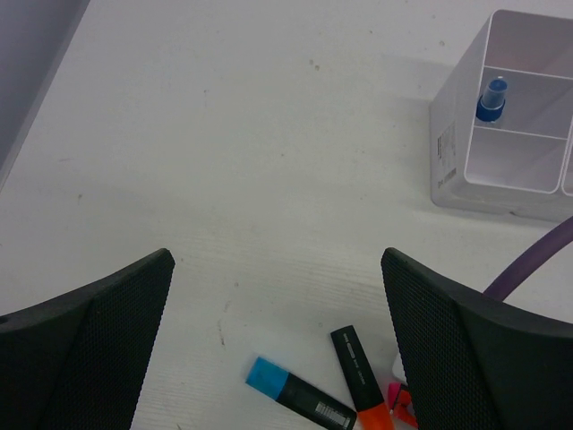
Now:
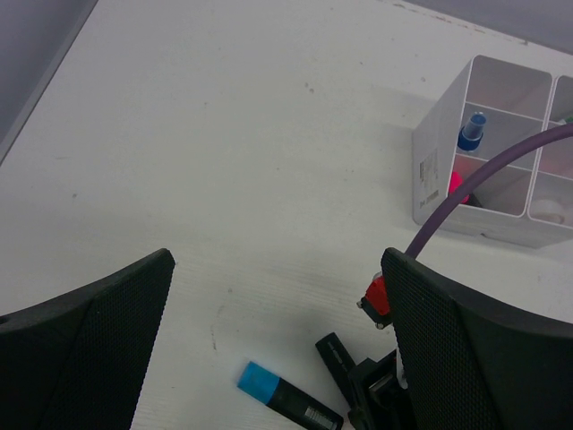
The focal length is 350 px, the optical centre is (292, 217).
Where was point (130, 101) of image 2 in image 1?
[129, 95]
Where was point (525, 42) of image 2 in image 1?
out of view
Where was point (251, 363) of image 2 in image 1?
[259, 358]
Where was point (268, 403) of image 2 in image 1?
[277, 399]
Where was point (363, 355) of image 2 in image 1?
[377, 349]
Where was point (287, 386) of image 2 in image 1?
[297, 381]
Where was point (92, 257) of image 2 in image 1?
[99, 256]
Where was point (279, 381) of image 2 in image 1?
[289, 376]
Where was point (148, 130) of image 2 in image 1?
[148, 124]
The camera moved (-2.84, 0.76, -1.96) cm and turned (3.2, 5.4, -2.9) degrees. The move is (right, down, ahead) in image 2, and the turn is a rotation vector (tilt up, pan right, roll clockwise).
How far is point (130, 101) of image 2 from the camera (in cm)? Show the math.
Match in image 1: (129, 95)
Lens distortion: small
With the camera's turn undone = (129, 95) rotated by (-3.2, -5.4, 2.9) degrees = (97, 102)
Shift in x = 97 - 130 = -33 px
Pixels from centre = 97 - 292 = -195 px
Depth = (focal length · move right - pixels from centre · move ahead) / shift = (350 · (-2.84) - (-195) · (-1.96)) / (-33) = (-994 - 382.2) / (-33) = -1376.2 / (-33) = 41.7 cm
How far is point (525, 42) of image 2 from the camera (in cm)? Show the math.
Match in image 1: out of view, so can't triangulate
Estimated depth ≈ 59.8 cm
